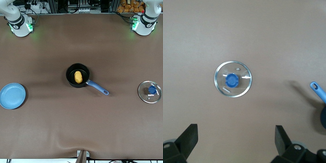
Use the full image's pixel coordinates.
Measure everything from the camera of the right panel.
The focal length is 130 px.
Relative to the gripper, how far over to the left or right is the lid at column 232, row 78? (in mm)
Answer: left by 42 millimetres
Forward distance along the approach axis, fingertips to the lid at column 232, row 78? (in mm)
Answer: approximately 407 millimetres
For the gripper to line up with the lid at column 232, row 78, what vertical move in the gripper's own frame is needed? (in mm)
Answer: up by 45 millimetres
